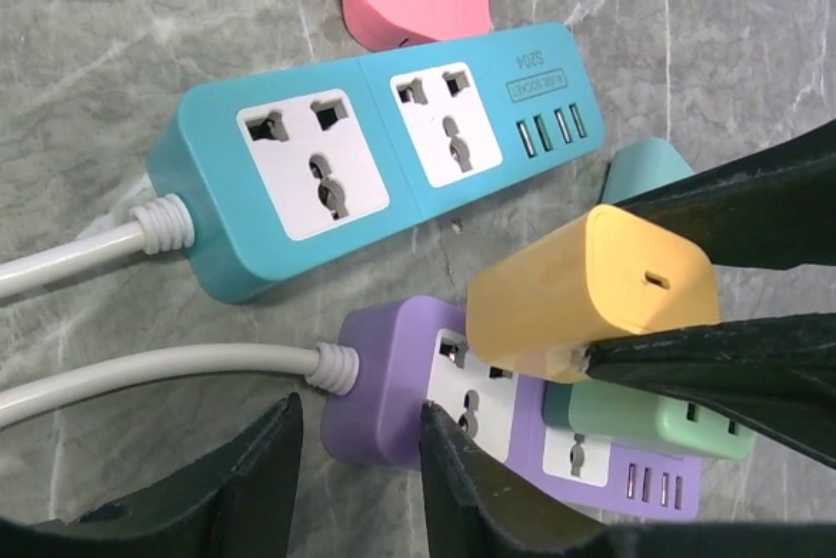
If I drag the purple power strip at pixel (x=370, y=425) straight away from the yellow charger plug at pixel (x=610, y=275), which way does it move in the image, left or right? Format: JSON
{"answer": "left"}

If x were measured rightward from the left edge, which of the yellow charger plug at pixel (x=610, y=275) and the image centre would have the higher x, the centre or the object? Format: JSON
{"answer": "the object"}

